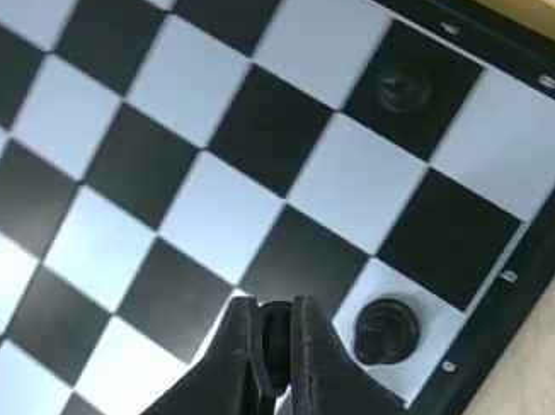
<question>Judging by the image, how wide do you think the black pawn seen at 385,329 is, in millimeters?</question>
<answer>About 19 mm across.</answer>
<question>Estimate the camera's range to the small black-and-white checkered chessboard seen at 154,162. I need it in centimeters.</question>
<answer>The camera is 23.9 cm from the small black-and-white checkered chessboard seen at 154,162.</answer>
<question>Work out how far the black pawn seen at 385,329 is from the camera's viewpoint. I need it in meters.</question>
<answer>I'd say 0.214 m.</answer>
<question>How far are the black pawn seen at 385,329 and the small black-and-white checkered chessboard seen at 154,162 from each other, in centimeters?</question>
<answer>~9.1 cm</answer>
